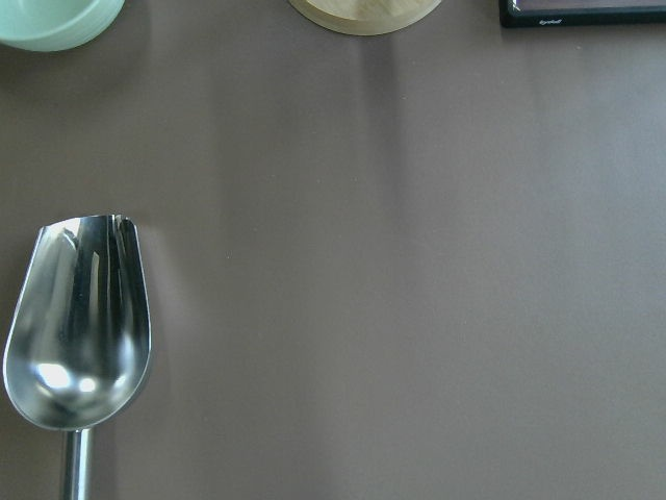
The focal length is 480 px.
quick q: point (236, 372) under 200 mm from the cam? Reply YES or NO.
NO

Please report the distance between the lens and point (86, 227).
about 348 mm

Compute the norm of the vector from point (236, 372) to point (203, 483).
about 81 mm

